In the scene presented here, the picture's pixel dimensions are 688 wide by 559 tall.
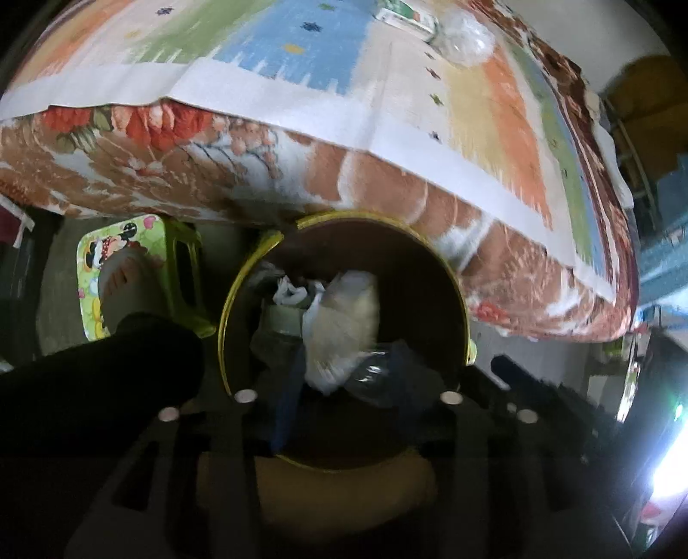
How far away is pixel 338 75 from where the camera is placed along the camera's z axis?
0.570 ft

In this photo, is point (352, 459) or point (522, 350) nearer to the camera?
point (352, 459)

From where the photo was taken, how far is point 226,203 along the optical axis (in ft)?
0.806

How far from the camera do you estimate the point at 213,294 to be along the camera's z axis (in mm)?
611

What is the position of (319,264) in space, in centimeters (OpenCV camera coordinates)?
(-4.0, -2.8, 36.5)

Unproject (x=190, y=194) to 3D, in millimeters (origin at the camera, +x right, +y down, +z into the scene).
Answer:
(-172, -98, 239)

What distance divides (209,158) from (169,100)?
0.064 meters

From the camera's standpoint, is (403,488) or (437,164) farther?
(403,488)

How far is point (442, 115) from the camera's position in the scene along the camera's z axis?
0.683ft

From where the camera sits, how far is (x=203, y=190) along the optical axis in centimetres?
22.4

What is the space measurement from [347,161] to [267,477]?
0.287m

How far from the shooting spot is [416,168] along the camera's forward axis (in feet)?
0.647

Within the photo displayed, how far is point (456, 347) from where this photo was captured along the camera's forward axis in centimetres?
27.3

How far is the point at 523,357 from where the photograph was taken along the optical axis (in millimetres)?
1038

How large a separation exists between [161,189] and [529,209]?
0.433 meters

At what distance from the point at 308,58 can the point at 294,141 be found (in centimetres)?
9.4

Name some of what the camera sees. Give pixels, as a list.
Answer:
- pale bag (344, 318)

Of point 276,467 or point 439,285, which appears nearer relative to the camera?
point 276,467
